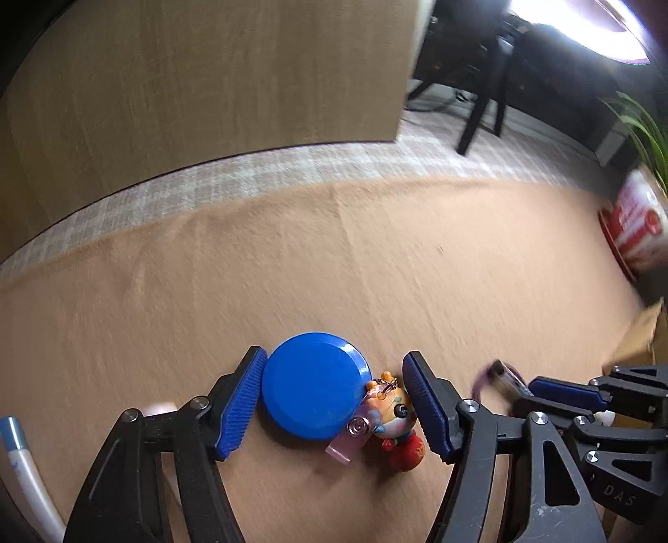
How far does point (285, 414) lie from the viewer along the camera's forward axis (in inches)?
3.84

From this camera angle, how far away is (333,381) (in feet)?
0.338

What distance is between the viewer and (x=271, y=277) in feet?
0.462

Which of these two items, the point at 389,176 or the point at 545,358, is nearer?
the point at 545,358

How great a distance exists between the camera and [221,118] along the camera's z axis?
0.156m

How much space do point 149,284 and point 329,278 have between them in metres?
0.113

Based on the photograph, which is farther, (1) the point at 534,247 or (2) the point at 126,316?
(1) the point at 534,247

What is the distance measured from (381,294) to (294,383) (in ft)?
0.229

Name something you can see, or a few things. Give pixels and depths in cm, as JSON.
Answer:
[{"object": "wooden panel", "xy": [209, 84], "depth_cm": 12.9}, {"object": "small cartoon figurine", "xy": [399, 422], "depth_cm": 9.2}, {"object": "round blue disc", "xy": [313, 384], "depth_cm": 10.2}]

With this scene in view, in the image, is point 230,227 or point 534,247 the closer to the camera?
point 230,227

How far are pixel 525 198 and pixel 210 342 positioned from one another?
31.2 cm

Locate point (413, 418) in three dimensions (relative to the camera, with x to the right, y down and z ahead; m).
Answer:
(0.033, 0.056, 0.094)

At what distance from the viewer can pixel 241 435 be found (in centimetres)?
7.8

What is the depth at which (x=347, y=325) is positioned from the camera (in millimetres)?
134

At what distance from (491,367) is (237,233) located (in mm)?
178

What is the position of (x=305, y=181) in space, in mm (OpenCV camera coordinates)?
(-22, -76, 179)

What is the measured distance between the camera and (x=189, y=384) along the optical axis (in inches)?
4.33

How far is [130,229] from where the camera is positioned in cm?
14.4
